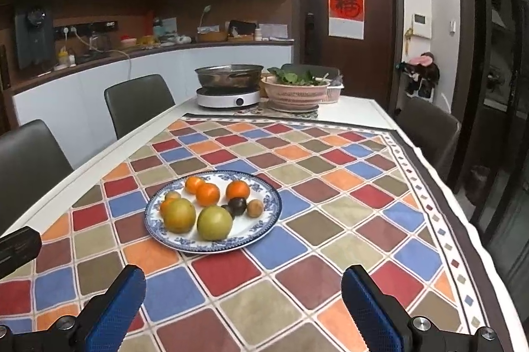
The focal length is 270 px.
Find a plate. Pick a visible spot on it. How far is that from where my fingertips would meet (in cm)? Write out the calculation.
Where the fingertips would meet: pixel (245, 265), depth ~ 12.9 cm
Plate: pixel (247, 229), depth ~ 38.0 cm
Ahead = object depth - fingertip depth = 38.0 - 12.9 = 25.1 cm
Right of the fingertips ~ 0.5 cm
Down from the fingertips ~ 1.9 cm
Straight-line distance = sqrt(ahead**2 + right**2 + down**2) = sqrt(25.1**2 + 0.5**2 + 1.9**2) = 25.2 cm
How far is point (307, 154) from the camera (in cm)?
61.3
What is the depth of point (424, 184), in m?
0.487
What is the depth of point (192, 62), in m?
2.012
